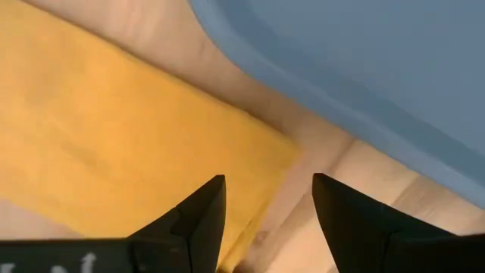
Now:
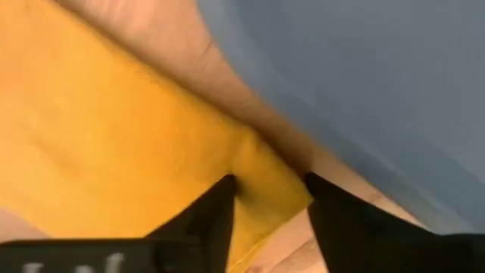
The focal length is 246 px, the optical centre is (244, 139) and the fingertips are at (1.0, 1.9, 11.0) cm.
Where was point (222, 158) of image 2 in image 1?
[220, 136]
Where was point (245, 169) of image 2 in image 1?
[241, 141]
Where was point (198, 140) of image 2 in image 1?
[201, 122]
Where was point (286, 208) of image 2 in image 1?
[279, 166]
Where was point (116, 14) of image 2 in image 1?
[129, 31]
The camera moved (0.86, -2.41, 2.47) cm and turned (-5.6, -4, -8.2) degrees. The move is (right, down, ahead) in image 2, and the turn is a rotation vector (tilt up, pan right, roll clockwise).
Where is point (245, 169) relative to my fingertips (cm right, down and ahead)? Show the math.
Same point in image 1: (241, 141)
Lens distortion: small
With the camera's turn undone = (241, 141) rotated by (5.6, 4, 8.2) degrees = (260, 118)
Disparity in y = 118 - 169 = -51 px
Pixels from centre = 118 - 139 = -21 px
Depth = (focal length × move down - pixels from centre × move ahead) / disparity = (246 × (-2.41) - (-21) × 2.47) / (-51) = (-592.86 - (-51.87)) / (-51) = -540.99 / (-51) = 10.6 cm
Right of the camera = (x - centre x) × depth / focal length = (245 - 244) × 10.6 / 246 = 0.0 cm
Down from the camera = (y - centre y) × depth / focal length = (169 - 139) × 10.6 / 246 = 1.3 cm
Offset = (right, down, depth) - fingertips = (0.0, 1.3, 10.6) - (1.0, 1.9, 11.0) = (-1.0, -0.6, -0.4) cm
Is that point where the fingertips would close? yes
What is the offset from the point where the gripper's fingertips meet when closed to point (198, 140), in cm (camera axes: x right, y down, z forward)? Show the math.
Same point in image 1: (201, 122)
Lens distortion: small
With the camera's turn undone = (201, 122) rotated by (5.6, 4, 8.2) degrees = (223, 93)
Disparity in y = 93 - 140 = -47 px
Pixels from centre = 93 - 139 = -46 px
Depth = (focal length × move down - pixels from centre × move ahead) / disparity = (246 × (-2.41) - (-46) × 2.47) / (-47) = (-592.86 - (-113.62)) / (-47) = -479.24 / (-47) = 10.2 cm
Right of the camera = (x - centre x) × depth / focal length = (198 - 244) × 10.2 / 246 = -1.9 cm
Down from the camera = (y - centre y) × depth / focal length = (140 - 139) × 10.2 / 246 = 0.0 cm
Offset = (right, down, depth) - fingertips = (-1.9, 0.0, 10.2) - (1.0, 1.9, 11.0) = (-2.9, -1.9, -0.8) cm
Is that point where the fingertips would close? no
